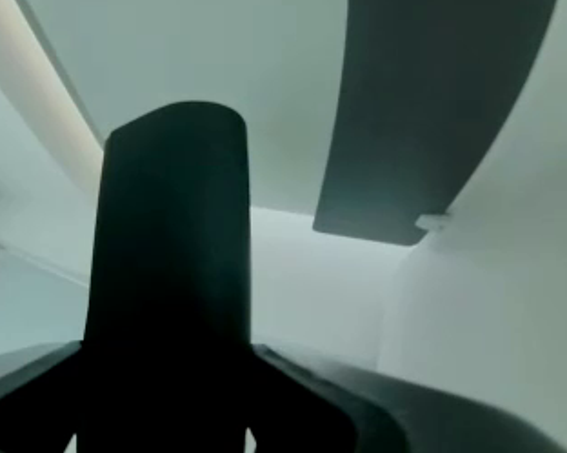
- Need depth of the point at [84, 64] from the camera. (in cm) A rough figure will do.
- That's 47 cm.
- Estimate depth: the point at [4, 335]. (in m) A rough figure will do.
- 0.65 m from the camera.
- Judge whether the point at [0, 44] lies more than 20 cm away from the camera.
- Yes
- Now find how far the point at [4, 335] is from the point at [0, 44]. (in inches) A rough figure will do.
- I get 41 in.
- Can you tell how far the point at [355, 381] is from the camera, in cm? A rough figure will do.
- Close to 9 cm.
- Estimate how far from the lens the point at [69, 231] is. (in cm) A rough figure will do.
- It's about 87 cm away.
